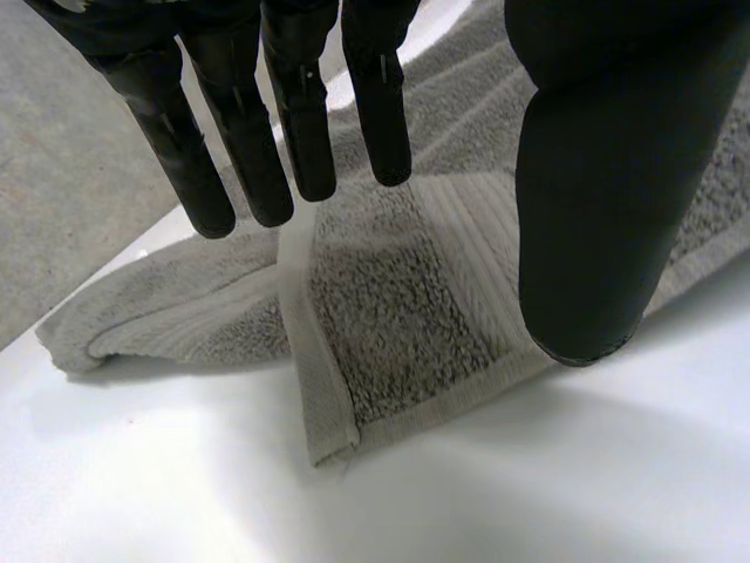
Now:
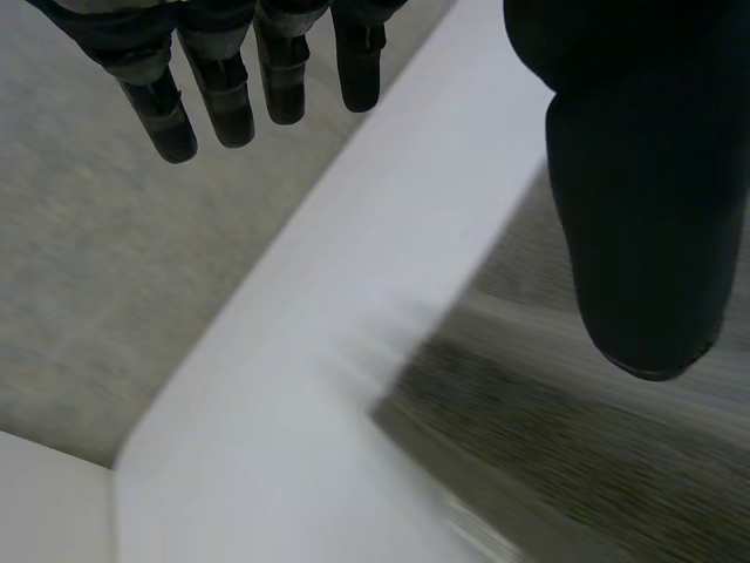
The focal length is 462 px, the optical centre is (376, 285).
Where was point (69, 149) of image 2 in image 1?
out of view
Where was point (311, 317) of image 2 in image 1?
[71, 377]
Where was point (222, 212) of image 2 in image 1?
[8, 244]
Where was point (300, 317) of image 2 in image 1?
[60, 377]
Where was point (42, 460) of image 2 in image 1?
out of view
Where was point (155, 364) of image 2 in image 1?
out of view
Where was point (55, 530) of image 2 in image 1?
out of view
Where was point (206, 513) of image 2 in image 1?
out of view
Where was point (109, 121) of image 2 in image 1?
out of view
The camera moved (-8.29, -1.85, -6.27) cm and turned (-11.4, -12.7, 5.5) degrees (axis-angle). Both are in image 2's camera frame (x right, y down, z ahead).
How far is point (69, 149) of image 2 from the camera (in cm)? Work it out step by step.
Same point in image 1: out of view, so can't triangulate
Depth by eye ~ 51.8 cm
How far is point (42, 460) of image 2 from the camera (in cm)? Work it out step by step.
Same point in image 1: out of view, so can't triangulate
Depth by eye ~ 53.1 cm
